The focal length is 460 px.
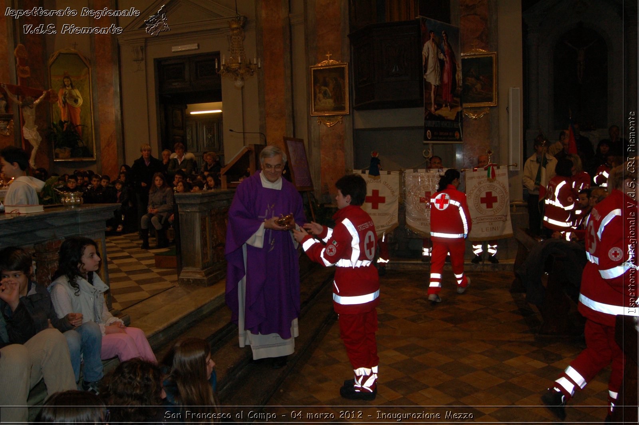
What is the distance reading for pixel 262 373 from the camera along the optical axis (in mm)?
3922

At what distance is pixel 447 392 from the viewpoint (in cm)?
368

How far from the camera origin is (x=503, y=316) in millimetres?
5539

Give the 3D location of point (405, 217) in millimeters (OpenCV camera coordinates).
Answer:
(1549, 90, 8297)

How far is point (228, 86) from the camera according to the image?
11.4 meters

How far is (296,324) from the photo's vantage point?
416 cm

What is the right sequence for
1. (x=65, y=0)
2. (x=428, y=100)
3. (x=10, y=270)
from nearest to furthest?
(x=10, y=270)
(x=428, y=100)
(x=65, y=0)

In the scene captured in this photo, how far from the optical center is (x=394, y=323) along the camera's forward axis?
5449 millimetres

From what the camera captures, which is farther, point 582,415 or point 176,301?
point 176,301

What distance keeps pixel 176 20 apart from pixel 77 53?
2879 millimetres

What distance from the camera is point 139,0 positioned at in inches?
472

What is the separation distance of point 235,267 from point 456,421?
6.82 ft

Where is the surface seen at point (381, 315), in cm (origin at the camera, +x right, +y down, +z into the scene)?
(78, 129, 577)

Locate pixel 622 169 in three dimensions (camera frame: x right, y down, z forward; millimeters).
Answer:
(2001, -284, 3049)

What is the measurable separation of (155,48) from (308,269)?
8379mm

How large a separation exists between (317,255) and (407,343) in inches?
78.9

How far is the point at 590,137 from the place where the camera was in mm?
12438

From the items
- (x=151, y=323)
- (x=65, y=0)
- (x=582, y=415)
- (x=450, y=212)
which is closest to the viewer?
(x=582, y=415)

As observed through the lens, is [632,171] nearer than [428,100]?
Yes

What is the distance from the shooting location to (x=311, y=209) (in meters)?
7.00

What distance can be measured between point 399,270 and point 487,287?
1763 mm

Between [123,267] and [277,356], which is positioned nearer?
[277,356]

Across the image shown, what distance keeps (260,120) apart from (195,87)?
238 cm
